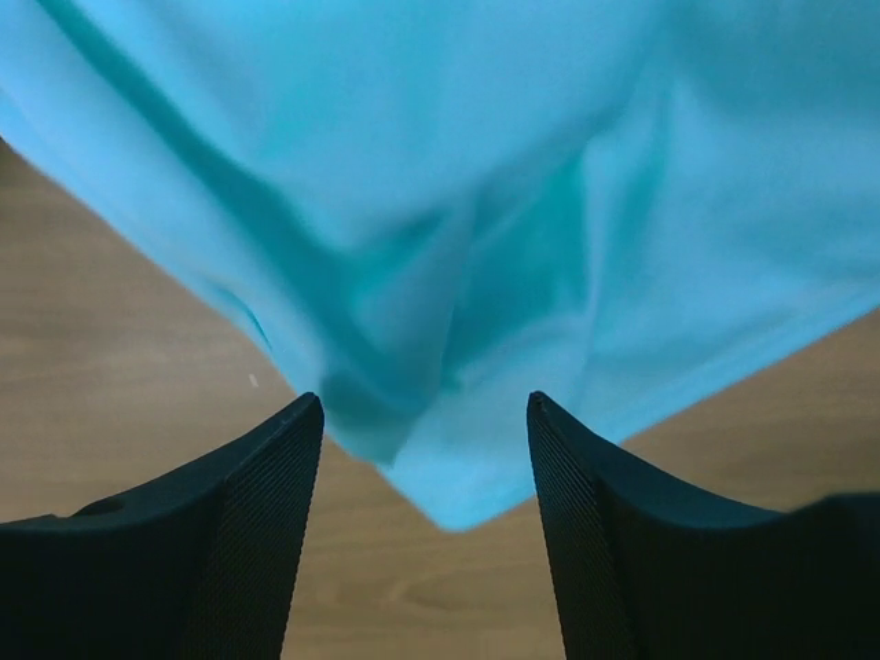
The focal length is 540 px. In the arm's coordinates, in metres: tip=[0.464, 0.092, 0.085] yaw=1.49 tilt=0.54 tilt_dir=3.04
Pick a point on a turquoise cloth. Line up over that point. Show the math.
Turquoise cloth: at (252, 138)
Going straight down, the gripper lands at: (425, 330)
Gap right in the image: about -0.045 m
Gap up in the image: about 0.070 m
Image right, in the arm's axes = (cos(yaw), sin(yaw)) = (cos(1.49), sin(1.49)) = (0.081, 0.997)
Image up, in the arm's axes = (-sin(yaw), cos(yaw)) = (-0.997, 0.081)
Move = gap right * image right + gap up * image up = -0.045 * (0.081, 0.997) + 0.070 * (-0.997, 0.081) = (-0.073, -0.039) m
New position = tip + move = (0.464, 0.092) + (-0.073, -0.039) = (0.391, 0.053) m
Length of the move = sqrt((-0.073)^2 + (-0.039)^2) = 0.083 m
Lined up before moving (within 0.02 m)? 0.083 >= 0.02, so no
